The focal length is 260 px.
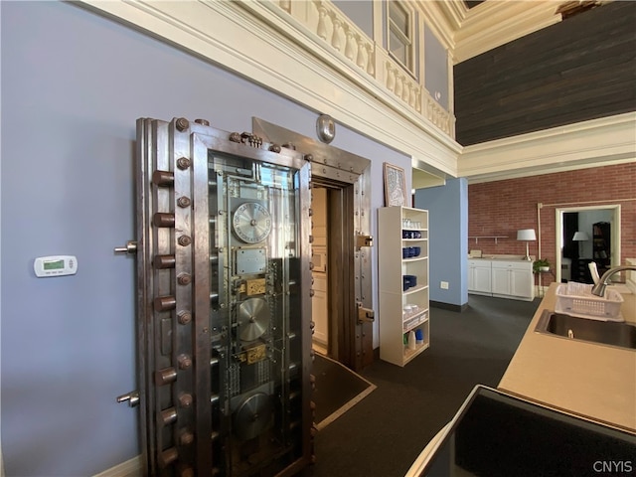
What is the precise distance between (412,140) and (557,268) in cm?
492

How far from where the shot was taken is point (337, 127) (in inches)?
95.6

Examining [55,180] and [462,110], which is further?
[462,110]

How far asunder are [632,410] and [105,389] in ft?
6.36

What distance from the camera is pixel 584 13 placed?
11.9 ft

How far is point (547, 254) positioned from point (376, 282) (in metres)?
5.24

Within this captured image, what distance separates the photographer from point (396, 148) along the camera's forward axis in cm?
311

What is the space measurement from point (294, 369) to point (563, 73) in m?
5.26

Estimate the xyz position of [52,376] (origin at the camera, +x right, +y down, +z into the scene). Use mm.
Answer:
(-1095, 567, 1087)

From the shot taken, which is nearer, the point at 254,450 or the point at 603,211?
the point at 254,450

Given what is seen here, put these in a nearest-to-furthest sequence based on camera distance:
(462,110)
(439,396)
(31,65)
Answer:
(31,65) → (439,396) → (462,110)

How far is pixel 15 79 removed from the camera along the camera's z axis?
3.39 feet

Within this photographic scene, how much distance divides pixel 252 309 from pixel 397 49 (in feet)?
12.9

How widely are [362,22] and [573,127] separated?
11.0 feet

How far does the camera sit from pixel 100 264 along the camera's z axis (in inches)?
47.1

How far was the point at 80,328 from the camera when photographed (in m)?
1.15

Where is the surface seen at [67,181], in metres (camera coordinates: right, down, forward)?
(-1.07, -0.24, 1.12)

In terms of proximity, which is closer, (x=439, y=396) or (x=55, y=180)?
(x=55, y=180)

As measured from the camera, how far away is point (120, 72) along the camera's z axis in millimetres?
1268

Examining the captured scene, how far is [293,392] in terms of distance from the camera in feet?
5.08

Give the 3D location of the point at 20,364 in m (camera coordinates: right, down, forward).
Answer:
(-1.16, 0.49, 1.03)

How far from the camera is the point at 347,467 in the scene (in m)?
1.58

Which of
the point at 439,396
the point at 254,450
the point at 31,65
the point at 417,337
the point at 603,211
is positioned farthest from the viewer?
the point at 603,211
